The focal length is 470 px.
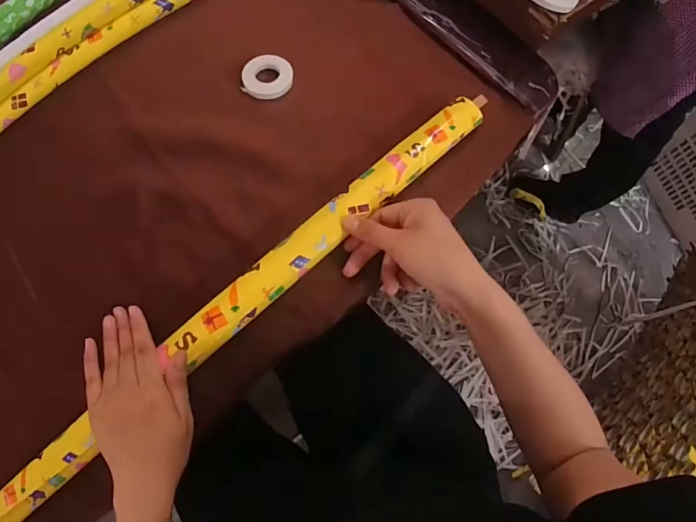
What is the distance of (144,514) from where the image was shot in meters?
0.298

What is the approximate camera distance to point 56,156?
1.338 ft

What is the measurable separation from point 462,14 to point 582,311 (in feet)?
3.350

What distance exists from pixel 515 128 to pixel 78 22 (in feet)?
1.622

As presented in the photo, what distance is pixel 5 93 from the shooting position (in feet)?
1.249

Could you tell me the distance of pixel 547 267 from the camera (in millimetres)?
1253

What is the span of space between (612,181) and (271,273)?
38.24 inches

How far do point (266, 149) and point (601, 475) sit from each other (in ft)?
1.319

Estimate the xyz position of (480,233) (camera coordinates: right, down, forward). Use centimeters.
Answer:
(36.0, -7.4, 122.8)

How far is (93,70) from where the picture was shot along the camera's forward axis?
435mm

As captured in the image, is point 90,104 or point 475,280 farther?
point 90,104

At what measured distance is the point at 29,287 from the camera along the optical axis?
36.0cm

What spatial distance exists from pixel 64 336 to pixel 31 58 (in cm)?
30.2

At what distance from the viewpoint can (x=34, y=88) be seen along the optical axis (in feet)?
1.313

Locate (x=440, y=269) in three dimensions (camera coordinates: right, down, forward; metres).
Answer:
(0.071, 0.006, 0.358)

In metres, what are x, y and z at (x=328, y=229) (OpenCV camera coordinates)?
(-0.016, -0.027, 0.393)

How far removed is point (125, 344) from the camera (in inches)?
13.79

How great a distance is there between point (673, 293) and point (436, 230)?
76.9 centimetres

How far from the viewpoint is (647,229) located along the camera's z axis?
52.79 inches

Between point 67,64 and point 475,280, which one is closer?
point 475,280
